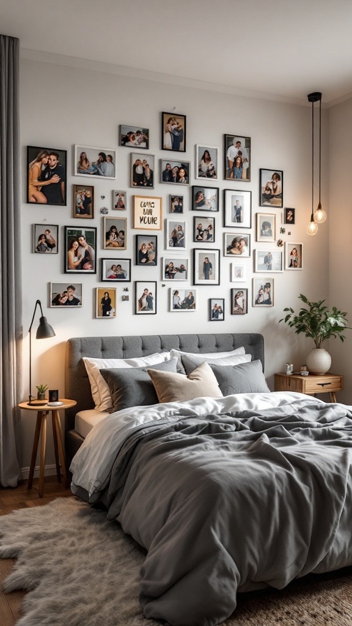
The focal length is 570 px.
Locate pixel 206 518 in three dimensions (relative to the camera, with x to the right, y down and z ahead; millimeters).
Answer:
(133, 886, 2449)

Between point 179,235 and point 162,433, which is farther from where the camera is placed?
point 179,235

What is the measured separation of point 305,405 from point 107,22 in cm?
307

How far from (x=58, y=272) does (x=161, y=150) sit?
1.44 meters

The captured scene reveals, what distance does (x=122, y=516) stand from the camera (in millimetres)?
3139

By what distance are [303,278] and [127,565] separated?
362 cm

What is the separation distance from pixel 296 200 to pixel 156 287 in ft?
5.79

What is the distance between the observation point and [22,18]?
396 centimetres

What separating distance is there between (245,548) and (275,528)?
0.18m

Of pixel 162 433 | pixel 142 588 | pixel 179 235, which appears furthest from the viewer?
pixel 179 235

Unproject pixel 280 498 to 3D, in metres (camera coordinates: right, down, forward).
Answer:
(0.48, 0.85, 2.61)

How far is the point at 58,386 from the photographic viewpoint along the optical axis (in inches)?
182

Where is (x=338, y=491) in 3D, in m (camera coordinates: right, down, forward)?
(0.78, 0.85, 2.72)

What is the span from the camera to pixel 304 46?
4387mm

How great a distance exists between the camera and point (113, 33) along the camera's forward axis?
4.19 meters

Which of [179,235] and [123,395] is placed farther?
[179,235]

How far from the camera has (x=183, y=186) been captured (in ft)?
16.7

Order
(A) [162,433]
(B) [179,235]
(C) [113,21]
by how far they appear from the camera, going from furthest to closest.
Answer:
(B) [179,235]
(C) [113,21]
(A) [162,433]

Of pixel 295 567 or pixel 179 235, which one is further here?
pixel 179 235

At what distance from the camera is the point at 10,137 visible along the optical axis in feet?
14.1

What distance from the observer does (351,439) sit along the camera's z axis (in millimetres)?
3217

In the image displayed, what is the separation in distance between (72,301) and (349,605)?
2998 mm

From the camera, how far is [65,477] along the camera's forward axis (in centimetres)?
422
